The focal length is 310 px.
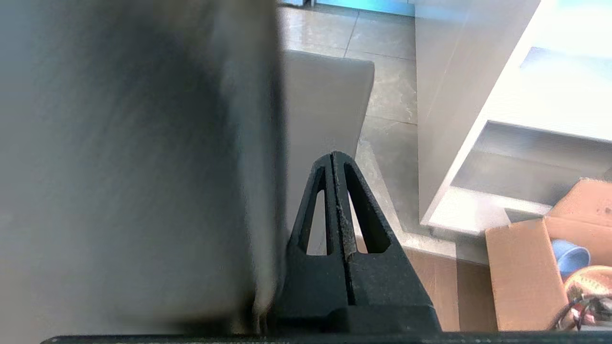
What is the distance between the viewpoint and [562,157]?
964 millimetres

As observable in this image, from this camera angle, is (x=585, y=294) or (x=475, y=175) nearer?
(x=585, y=294)

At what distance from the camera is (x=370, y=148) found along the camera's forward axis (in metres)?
1.19

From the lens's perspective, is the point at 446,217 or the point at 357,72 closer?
the point at 357,72

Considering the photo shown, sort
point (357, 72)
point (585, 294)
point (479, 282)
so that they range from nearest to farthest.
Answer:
point (357, 72) < point (585, 294) < point (479, 282)

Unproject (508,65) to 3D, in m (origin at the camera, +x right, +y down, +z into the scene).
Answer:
(0.341, -0.186, 0.516)

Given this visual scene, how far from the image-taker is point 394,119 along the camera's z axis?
132.2 cm

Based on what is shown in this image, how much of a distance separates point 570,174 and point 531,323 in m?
0.61

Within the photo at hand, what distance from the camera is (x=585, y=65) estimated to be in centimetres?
72.2

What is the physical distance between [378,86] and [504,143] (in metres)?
0.65

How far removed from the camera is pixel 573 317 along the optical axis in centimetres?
55.2

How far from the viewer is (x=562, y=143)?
3.119 feet

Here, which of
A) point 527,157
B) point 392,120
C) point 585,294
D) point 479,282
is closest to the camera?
point 585,294

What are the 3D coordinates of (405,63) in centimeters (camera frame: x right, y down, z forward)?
(52.6, -60.4, 165.6)

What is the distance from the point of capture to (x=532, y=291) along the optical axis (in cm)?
62.0

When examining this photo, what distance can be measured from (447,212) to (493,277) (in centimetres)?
20.6

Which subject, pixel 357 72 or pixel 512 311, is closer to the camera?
pixel 357 72

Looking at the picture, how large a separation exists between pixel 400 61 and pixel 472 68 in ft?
3.30

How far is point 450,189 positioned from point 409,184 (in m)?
0.17

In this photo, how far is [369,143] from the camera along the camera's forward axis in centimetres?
120.7

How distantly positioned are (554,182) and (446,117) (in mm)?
430

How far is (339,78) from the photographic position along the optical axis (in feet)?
1.35

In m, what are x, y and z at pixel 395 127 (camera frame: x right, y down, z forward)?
(0.364, -0.197, 1.284)
